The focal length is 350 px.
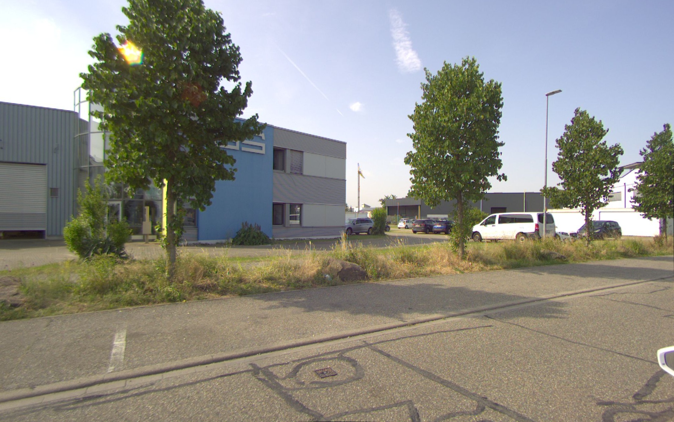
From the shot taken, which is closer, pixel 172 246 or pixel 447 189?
pixel 172 246

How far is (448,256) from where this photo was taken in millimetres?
10552

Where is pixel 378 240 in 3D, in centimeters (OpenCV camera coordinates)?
(239, 159, 2128)

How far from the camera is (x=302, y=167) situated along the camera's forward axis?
909 inches

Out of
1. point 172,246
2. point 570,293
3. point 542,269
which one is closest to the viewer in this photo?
point 172,246

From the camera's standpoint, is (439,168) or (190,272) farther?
(439,168)

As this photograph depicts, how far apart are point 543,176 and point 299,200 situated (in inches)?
569

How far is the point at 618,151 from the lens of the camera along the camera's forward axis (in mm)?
13942

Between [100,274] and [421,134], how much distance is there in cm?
890

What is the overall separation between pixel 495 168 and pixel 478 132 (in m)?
1.50

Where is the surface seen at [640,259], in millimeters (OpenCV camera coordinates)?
(11086, 1633, 12753)

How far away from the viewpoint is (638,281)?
871cm

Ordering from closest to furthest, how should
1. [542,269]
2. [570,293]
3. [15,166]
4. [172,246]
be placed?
[172,246] < [570,293] < [542,269] < [15,166]

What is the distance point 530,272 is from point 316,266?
5.96 metres

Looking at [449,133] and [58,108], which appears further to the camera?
[58,108]

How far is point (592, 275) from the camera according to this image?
9.06 metres

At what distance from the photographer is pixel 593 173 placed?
14119 millimetres

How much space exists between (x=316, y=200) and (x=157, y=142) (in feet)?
57.6

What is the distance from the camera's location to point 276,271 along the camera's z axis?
26.1ft

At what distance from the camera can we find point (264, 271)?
797cm

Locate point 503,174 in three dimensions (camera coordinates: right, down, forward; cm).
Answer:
(499, -113, 1049)

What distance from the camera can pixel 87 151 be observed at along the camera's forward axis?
20092 millimetres

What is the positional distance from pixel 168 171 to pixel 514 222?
1971 centimetres
